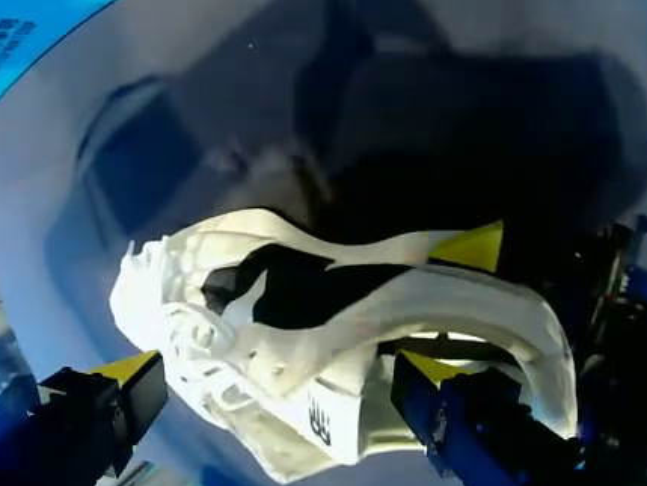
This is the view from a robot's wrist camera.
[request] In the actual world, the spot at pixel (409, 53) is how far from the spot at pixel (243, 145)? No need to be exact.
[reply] about 0.12 metres
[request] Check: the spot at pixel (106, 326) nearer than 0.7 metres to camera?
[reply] yes
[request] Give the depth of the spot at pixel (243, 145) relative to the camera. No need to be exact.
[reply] about 0.19 metres
